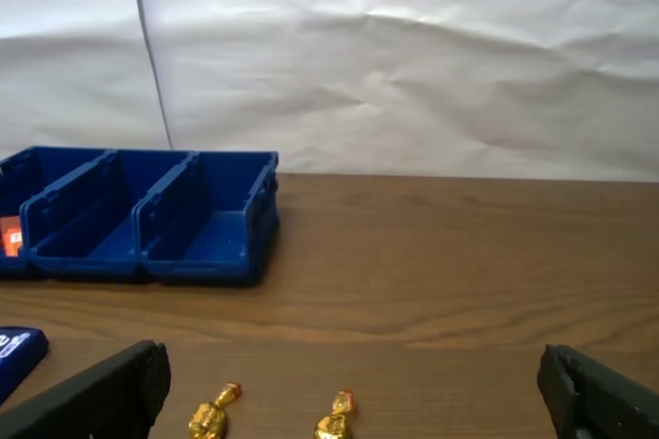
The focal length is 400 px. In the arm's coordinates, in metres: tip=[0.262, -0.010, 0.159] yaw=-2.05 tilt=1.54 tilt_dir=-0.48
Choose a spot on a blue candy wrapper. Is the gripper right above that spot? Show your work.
Blue candy wrapper: pixel (11, 349)
Going straight down, the gripper lands: below the picture
Offset right in the picture ≈ -0.245 m
Offset up in the picture ≈ 0.123 m
Picture right, in the arm's axes = (cos(yaw), sin(yaw)) = (cos(-2.05), sin(-2.05)) = (-0.461, -0.887)
Picture up, in the arm's axes = (-sin(yaw), cos(yaw)) = (0.887, -0.461)
Move = offset right × picture right + offset up × picture up = -0.245 × (-0.461, -0.887) + 0.123 × (0.887, -0.461) = (0.222, 0.161) m
Target = tip + move = (0.262, -0.010) + (0.222, 0.161) = (0.484, 0.151) m
Distance to move = √(0.222² + 0.161²) = 0.274 m
Lined up (within 0.02 m)? 0.274 ≥ 0.02, so no
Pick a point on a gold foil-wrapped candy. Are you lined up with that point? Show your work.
Gold foil-wrapped candy: pixel (209, 418)
Going straight down, the gripper lands: below the picture
Offset right in the picture ≈ -0.095 m
Offset up in the picture ≈ 0.085 m
Picture right, in the arm's axes = (cos(yaw), sin(yaw)) = (cos(-2.05), sin(-2.05)) = (-0.461, -0.887)
Picture up, in the arm's axes = (-sin(yaw), cos(yaw)) = (0.887, -0.461)
Move = offset right × picture right + offset up × picture up = -0.095 × (-0.461, -0.887) + 0.085 × (0.887, -0.461) = (0.119, 0.045) m
Target = tip + move = (0.262, -0.010) + (0.119, 0.045) = (0.381, 0.035) m
Distance to move = √(0.119² + 0.045²) = 0.127 m
Lined up (within 0.02 m)? 0.127 ≥ 0.02, so no
